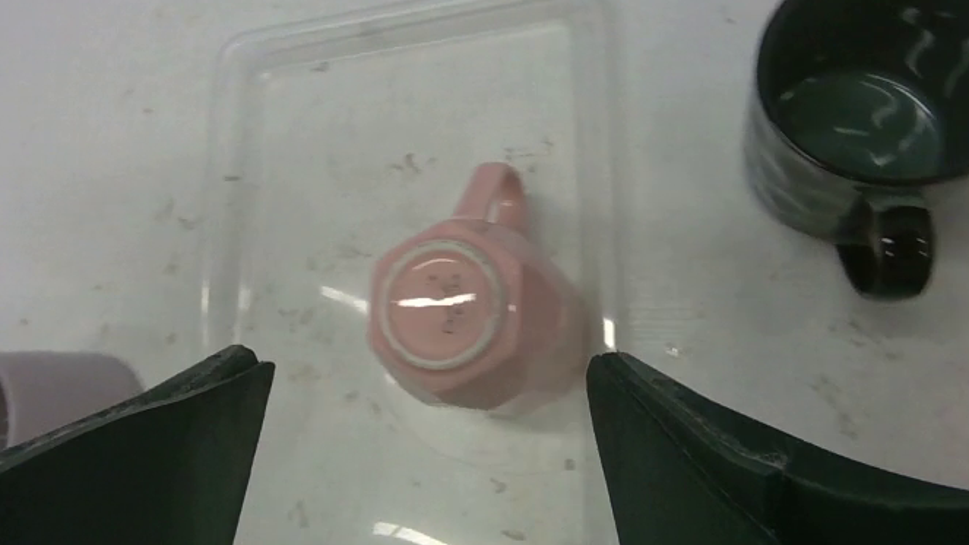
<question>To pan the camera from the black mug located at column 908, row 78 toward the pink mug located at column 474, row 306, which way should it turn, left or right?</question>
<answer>Left.</answer>
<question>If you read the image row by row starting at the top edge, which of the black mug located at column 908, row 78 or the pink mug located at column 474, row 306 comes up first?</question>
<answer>The black mug.</answer>
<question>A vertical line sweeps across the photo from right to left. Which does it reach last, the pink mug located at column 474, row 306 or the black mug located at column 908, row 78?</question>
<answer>The pink mug.</answer>
